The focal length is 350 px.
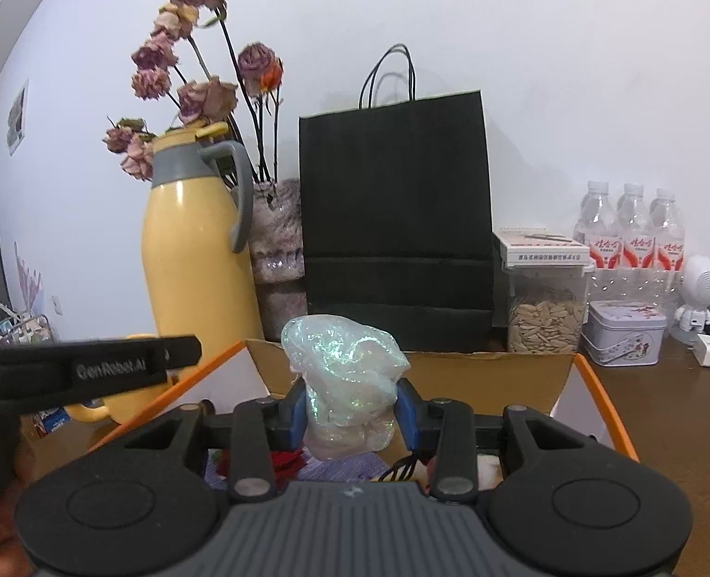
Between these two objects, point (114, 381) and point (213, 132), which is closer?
point (114, 381)

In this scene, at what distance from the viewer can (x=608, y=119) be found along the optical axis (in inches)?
14.64

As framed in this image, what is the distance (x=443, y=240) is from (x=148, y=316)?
2.635 feet

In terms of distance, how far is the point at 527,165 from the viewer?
443 millimetres

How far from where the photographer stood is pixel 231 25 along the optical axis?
52.0 centimetres

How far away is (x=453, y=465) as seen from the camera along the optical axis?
0.062 meters

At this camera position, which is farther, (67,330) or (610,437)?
(67,330)

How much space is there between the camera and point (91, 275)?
90.8 cm

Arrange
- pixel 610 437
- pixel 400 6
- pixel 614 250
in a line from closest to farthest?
pixel 610 437, pixel 614 250, pixel 400 6

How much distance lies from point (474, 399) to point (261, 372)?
8.70 inches

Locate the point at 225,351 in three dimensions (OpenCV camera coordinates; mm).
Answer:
(-128, 62, 322)

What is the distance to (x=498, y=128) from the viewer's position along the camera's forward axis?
44.3cm

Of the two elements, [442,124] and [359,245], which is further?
[359,245]

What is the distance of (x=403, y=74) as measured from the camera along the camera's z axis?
46.8 cm

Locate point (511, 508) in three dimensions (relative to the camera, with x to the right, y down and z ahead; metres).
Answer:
(0.027, 0.037, 0.046)

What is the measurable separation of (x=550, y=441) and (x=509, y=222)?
465 millimetres

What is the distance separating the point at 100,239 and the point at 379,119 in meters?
0.912

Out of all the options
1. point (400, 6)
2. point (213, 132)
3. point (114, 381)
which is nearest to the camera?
point (114, 381)

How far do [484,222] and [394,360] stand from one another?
0.986 ft

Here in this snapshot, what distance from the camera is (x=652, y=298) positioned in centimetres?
37.3

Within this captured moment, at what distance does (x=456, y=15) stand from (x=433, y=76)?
4.87 inches

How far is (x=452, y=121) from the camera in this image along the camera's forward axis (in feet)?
1.189

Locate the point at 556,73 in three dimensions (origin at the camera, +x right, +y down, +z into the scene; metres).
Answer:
(0.301, -0.327, 0.382)
